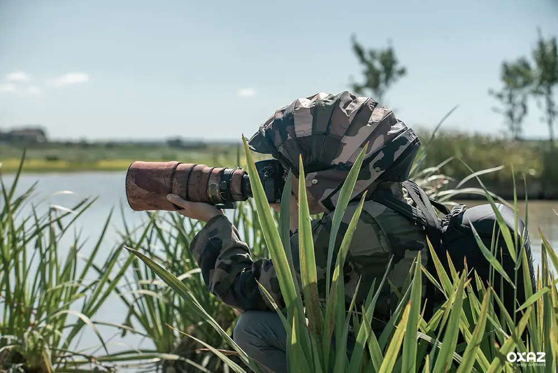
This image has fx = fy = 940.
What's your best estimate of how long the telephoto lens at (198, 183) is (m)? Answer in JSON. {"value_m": 0.45}
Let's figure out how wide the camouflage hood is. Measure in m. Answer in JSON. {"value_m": 0.31}
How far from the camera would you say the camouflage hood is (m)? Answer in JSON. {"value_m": 2.43}
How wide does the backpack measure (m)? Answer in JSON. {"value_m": 0.34}
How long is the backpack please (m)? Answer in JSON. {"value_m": 0.47}
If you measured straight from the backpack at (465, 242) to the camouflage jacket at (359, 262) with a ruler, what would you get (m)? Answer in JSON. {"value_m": 0.27}
